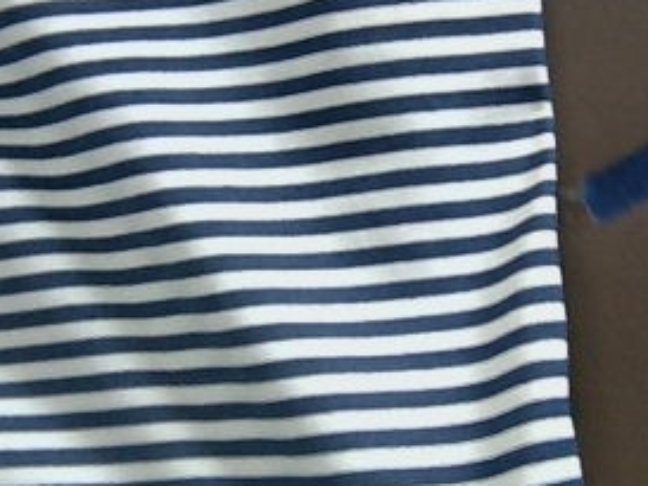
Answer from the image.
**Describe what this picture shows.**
A white cloth with navy blue stripes covers most of a brown surface, with part of a blue object visible at the right edge.

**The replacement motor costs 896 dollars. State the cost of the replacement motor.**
896 dollars

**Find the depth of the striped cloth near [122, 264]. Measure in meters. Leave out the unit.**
0.228

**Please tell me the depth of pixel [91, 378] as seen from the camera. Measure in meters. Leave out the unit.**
0.229

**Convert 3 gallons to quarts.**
12 quarts

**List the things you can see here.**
A navy and white striped cloth, part of a blue object, and a brown surface are in view.

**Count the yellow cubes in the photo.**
There are no yellow cubes in view.

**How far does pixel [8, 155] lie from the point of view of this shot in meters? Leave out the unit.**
0.230

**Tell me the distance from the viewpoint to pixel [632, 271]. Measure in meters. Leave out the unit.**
0.214

